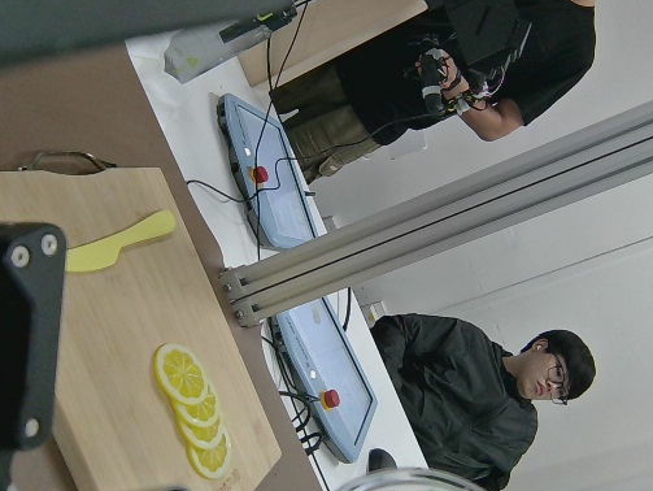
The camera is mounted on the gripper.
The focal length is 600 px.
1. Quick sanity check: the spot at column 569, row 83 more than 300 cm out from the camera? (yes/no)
no
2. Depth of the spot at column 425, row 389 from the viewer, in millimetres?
~1728 mm
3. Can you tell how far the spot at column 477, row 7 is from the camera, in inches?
~44.6 in
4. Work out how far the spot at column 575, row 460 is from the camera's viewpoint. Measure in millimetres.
~2590 mm
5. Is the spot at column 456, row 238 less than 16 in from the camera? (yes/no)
no
